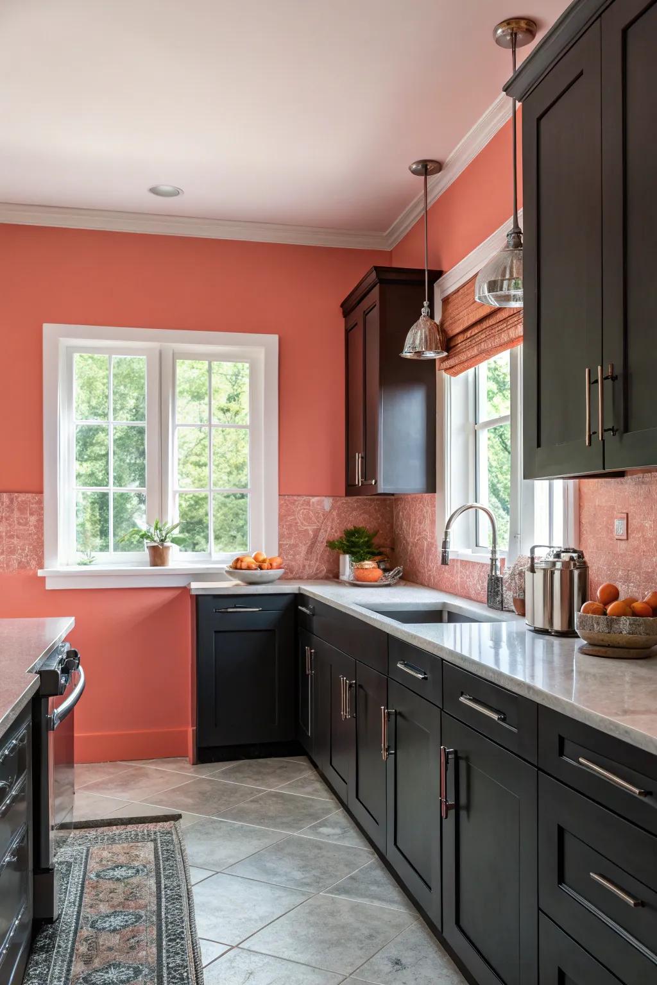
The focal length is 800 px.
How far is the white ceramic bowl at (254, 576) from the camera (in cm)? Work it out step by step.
Endpoints: (225, 573), (283, 573)
Physical span ≈ 30.4 cm
Span in the image = 283 - 225 = 58 px
Distance from the camera = focal length · physical span / span in the image = 800 · 30.4 / 58 = 419.3 cm
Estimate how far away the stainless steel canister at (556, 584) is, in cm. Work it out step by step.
Endpoints: (557, 547), (557, 636)
Physical span ≈ 26.4 cm
Span in the image = 636 - 547 = 89 px
Distance from the camera = focal length · physical span / span in the image = 800 · 26.4 / 89 = 237.3 cm
